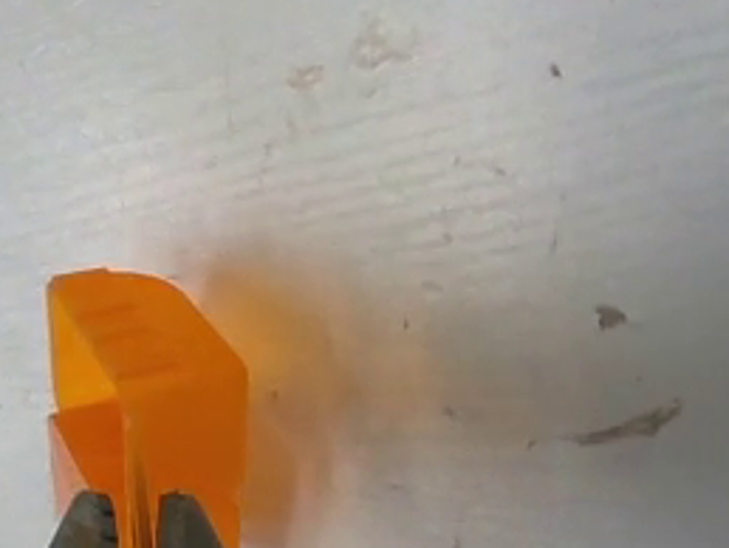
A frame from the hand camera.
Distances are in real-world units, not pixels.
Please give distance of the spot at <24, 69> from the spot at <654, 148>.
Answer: approximately 11.8 cm
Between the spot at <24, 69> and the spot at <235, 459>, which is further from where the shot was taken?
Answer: the spot at <24, 69>
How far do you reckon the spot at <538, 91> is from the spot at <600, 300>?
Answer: approximately 3.1 cm
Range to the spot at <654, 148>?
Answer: approximately 16.0 cm
